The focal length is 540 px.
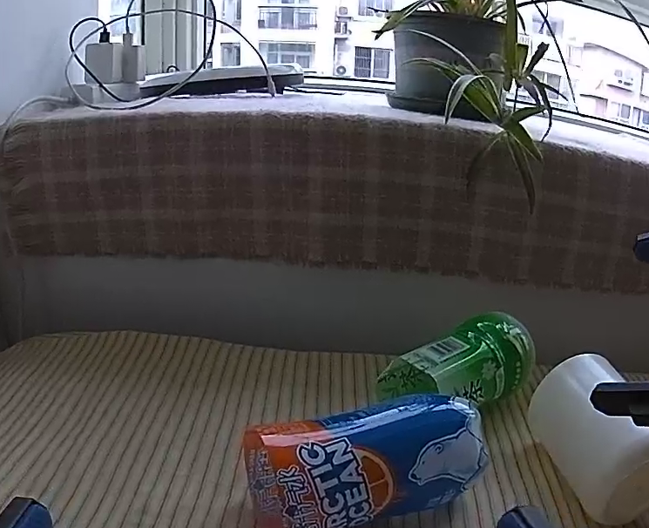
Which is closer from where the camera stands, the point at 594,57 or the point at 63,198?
the point at 63,198

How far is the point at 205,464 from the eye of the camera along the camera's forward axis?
310mm

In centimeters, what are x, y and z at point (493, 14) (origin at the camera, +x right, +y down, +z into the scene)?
(19.1, -28.4, 53.6)

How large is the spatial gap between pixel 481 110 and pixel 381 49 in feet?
2.853

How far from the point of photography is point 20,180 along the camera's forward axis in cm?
44.9

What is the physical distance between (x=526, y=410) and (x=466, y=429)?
0.152 metres

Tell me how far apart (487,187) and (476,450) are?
0.259m

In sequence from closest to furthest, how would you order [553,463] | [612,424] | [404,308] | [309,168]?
1. [612,424]
2. [553,463]
3. [309,168]
4. [404,308]

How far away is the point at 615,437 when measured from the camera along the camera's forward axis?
0.266m

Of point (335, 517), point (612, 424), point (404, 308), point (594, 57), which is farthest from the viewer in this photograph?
point (594, 57)

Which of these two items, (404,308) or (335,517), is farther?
(404,308)

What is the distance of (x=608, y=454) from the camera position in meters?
0.263

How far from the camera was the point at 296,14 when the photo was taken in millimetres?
1155

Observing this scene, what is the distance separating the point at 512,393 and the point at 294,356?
0.594 feet

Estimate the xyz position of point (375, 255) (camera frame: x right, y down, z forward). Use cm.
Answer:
(4.5, -0.8, 47.9)

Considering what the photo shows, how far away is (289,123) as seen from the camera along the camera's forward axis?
1.452 feet

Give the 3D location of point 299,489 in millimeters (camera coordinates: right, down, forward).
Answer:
(-10, 102, 230)

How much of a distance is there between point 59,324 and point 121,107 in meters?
0.228

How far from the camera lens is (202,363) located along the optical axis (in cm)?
42.4

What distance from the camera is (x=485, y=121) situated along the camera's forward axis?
1.695ft

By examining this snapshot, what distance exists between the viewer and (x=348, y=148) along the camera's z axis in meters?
0.447

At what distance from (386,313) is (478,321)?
11.7 centimetres
